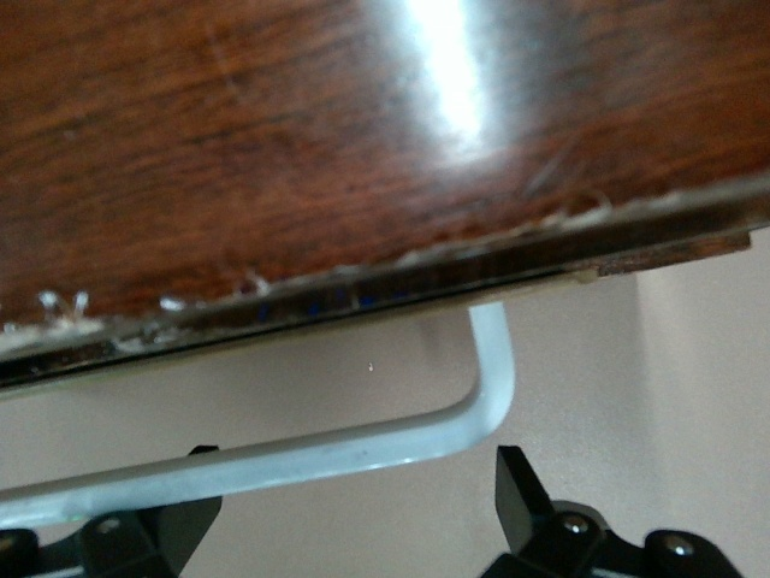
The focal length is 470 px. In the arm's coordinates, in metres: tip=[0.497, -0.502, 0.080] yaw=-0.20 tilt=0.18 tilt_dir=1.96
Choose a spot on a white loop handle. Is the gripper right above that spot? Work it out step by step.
White loop handle: pixel (362, 449)
Spot straight below the gripper: (387, 417)
Offset right in the image: about 0.012 m (measured parallel to the ground, though from here the point appears left of the landing spot)
Offset up in the image: about 0.024 m (measured parallel to the ground, though from here the point appears below the landing spot)
Image right, in the arm's axes = (cos(yaw), sin(yaw)) = (cos(-0.20), sin(-0.20)) = (0.980, -0.199)
Image up, in the arm's axes = (-sin(yaw), cos(yaw)) = (0.199, 0.980)
Move = offset right * image right + offset up * image up = 0.012 * (0.980, -0.199) + 0.024 * (0.199, 0.980) = (0.017, 0.021) m
Target = tip + move = (0.497, -0.502) + (0.017, 0.021) = (0.514, -0.481) m
Length of the move = sqrt(0.017^2 + 0.021^2) = 0.027 m
Lined up (within 0.02 m)? 0.027 >= 0.02, so no
